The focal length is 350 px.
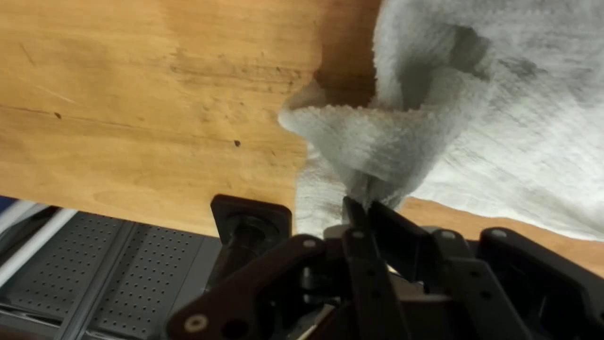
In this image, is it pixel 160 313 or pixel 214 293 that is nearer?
pixel 214 293

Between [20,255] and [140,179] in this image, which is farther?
[20,255]

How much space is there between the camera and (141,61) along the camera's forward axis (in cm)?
22.5

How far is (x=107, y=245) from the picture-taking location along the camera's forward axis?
1.036 meters

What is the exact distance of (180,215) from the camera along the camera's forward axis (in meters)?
0.366

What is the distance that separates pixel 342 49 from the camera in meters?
0.189

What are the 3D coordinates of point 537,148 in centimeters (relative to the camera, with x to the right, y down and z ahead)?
(13.6, -1.4, 20.1)

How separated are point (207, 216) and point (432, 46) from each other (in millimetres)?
271

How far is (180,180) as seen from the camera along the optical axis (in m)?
0.318

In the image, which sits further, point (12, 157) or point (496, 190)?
point (12, 157)

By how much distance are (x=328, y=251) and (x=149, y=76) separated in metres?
0.184

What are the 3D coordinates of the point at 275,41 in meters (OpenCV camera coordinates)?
(-0.016, -0.073, 0.194)

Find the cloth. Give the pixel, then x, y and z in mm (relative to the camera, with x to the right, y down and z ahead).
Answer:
[528,137], at (128, -20, 198)

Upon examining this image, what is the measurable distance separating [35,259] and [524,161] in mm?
1214

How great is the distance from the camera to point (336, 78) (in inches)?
8.00

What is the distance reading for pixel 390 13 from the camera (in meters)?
0.154

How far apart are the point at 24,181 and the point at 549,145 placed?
485 millimetres

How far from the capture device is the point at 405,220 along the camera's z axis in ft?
0.461
